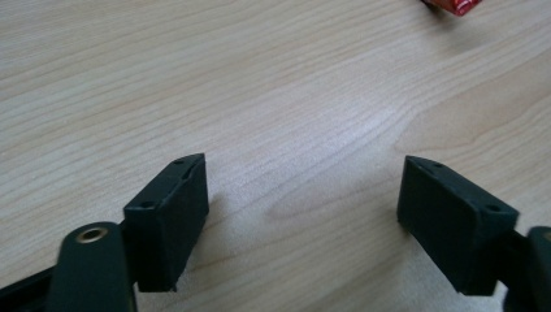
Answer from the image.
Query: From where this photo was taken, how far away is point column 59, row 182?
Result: Point column 59, row 182 sits about 11.0 centimeters away.
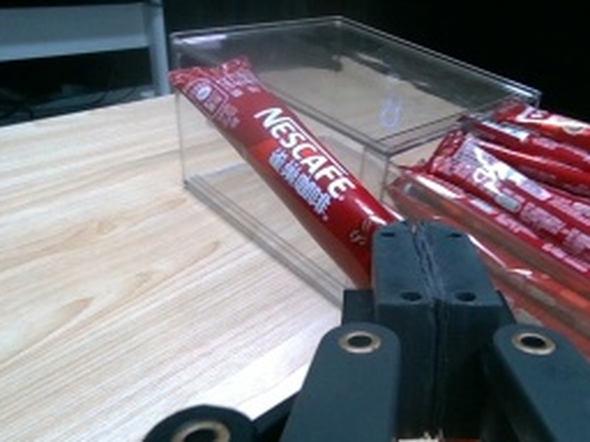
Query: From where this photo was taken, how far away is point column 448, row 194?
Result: Point column 448, row 194 sits about 22.5 centimeters away.
